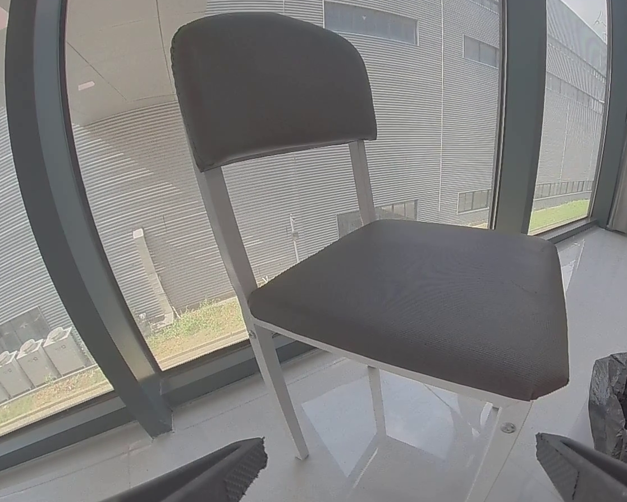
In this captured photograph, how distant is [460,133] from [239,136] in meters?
0.967

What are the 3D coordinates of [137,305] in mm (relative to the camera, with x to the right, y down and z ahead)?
(-468, 124, 729)

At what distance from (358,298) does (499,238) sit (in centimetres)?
28.9

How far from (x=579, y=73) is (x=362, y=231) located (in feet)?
6.407

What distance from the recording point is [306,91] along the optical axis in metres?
0.418

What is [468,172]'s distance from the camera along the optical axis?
107.2 cm

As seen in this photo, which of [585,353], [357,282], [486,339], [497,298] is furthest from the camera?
[585,353]

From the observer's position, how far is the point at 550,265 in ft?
1.029

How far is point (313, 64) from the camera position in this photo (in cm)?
42.5

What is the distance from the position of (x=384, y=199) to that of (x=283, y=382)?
692 mm

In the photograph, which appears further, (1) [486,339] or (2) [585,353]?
(2) [585,353]

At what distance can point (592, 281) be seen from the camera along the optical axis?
968 millimetres

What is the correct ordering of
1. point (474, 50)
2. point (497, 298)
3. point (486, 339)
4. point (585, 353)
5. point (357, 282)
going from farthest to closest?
point (474, 50)
point (585, 353)
point (357, 282)
point (497, 298)
point (486, 339)

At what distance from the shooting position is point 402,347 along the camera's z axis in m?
0.239

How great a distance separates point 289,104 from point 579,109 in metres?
2.016

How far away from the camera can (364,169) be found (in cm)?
61.0

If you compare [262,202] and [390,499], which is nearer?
[390,499]

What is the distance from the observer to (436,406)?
1.975 ft

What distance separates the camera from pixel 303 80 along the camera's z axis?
1.347ft

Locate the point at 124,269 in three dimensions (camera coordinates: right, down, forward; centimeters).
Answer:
(-47.6, 3.2, 69.6)

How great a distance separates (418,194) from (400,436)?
0.801 metres

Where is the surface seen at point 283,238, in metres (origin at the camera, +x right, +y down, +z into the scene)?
(-0.085, -0.036, 0.851)

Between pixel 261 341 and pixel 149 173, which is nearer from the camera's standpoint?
pixel 261 341
